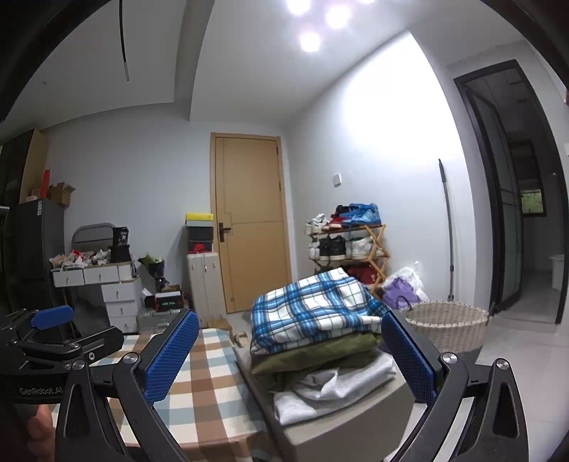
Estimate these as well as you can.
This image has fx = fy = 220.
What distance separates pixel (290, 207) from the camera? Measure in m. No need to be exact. Approximately 2.7 metres.
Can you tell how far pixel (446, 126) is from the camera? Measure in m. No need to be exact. Approximately 1.0 metres.
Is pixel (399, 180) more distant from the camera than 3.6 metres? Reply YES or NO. NO.
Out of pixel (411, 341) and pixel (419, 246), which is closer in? Pixel (411, 341).
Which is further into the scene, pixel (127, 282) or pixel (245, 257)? Pixel (245, 257).
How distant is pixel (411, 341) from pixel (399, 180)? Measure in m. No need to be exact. Approximately 1.7 metres.
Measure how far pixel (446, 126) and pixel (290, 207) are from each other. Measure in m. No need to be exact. Approximately 2.0 metres.
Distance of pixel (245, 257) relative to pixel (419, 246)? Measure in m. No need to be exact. Approximately 1.8 metres.
